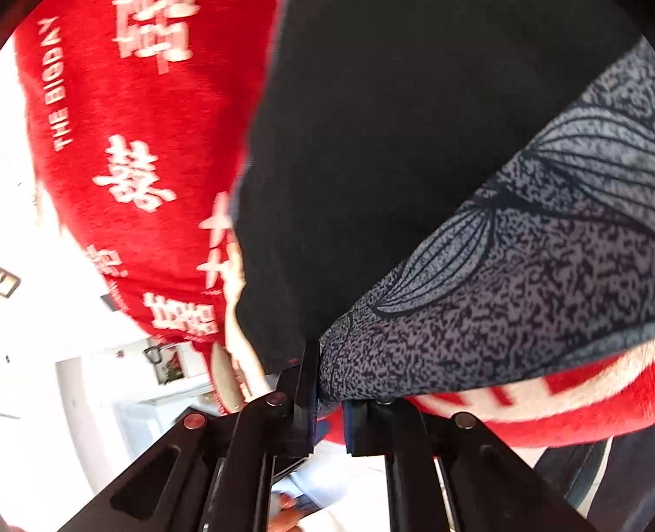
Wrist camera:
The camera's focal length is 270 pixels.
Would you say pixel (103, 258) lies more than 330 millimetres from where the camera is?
yes
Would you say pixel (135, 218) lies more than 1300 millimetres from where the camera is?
no
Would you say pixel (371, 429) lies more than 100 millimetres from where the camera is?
no
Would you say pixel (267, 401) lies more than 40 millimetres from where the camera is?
yes
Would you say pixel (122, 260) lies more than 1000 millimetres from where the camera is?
no
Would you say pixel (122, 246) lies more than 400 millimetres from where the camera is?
yes
